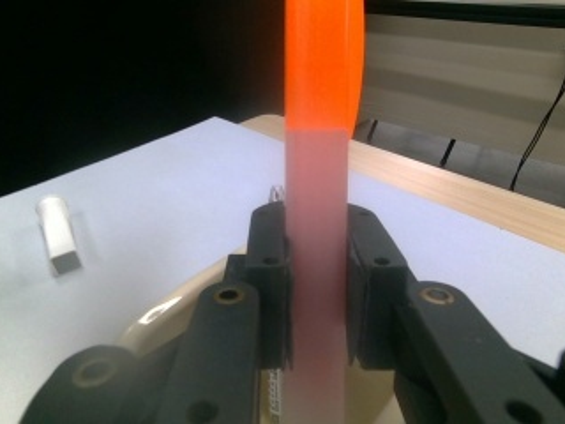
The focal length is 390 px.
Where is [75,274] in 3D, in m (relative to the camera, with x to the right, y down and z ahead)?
(-0.161, 0.049, 0.294)

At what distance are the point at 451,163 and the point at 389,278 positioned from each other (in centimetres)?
185.9

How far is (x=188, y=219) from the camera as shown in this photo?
0.35 m

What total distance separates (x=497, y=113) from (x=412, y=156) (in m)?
0.55

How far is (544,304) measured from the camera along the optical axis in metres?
0.25

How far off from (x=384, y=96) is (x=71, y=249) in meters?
1.47

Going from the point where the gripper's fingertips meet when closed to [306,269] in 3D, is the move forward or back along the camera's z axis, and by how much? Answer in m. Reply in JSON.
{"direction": "back", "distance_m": 0.025}

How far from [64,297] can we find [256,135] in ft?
0.98

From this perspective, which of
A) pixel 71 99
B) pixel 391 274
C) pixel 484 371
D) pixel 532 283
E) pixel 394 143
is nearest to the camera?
pixel 484 371

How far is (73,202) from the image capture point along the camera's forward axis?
1.255 ft

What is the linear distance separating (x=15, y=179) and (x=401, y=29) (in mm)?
1300

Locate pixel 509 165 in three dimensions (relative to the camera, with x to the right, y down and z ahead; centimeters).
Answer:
(100.7, -20.8, 171.0)

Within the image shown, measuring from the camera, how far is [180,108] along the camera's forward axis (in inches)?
32.43

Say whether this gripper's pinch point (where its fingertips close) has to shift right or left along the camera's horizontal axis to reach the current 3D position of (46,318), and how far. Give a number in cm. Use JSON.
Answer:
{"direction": "left", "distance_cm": 16.9}

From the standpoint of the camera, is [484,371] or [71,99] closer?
[484,371]

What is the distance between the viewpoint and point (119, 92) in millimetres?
712

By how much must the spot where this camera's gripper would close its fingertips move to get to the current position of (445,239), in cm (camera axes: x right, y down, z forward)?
(12.4, 1.6, 19.7)

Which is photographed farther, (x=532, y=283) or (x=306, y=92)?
(x=532, y=283)

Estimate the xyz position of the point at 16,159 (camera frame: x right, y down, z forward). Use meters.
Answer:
(-0.444, -0.087, 0.629)

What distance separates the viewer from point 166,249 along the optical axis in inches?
12.40

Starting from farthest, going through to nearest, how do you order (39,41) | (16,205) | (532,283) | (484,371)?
(39,41), (16,205), (532,283), (484,371)

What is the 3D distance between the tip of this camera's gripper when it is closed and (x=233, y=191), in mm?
279

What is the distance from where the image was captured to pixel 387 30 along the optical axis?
1414 mm

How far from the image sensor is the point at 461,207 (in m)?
0.38

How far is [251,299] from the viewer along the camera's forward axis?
0.07m

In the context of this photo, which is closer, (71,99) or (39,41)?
(39,41)

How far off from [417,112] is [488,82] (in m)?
0.27
